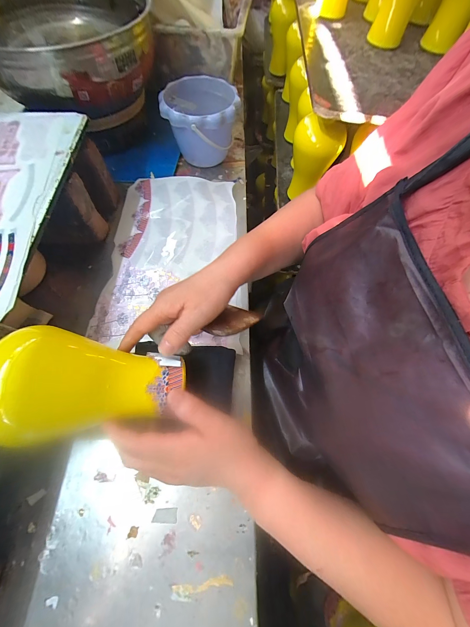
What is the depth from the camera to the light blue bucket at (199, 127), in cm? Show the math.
Opposite edges: (199, 75), (199, 168)
True size across the line of sight ≈ 19.6 cm
Size in the image = 168 − 75 = 93 px
Focal length ≈ 240 px
Distance from the camera = focal length × true size / size in the image = 240 × 19.6 / 93 = 50.6 cm
